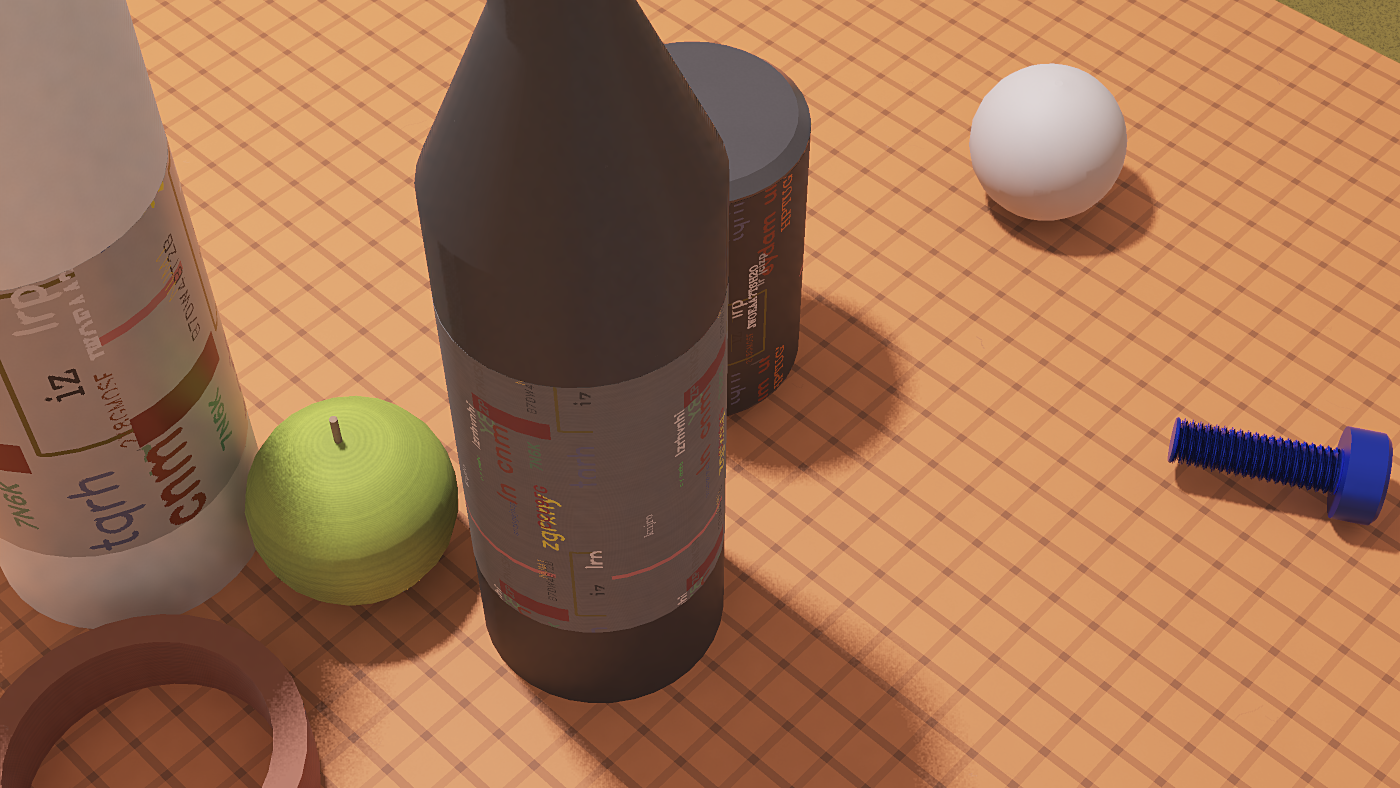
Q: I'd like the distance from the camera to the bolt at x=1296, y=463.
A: about 60.9 centimeters
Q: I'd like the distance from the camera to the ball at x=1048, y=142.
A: about 66.5 centimeters
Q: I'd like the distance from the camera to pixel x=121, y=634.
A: about 56.4 centimeters
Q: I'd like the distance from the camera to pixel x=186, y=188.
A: about 71.9 centimeters
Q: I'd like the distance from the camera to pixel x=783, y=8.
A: about 78.6 centimeters
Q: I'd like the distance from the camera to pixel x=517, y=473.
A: about 49.4 centimeters
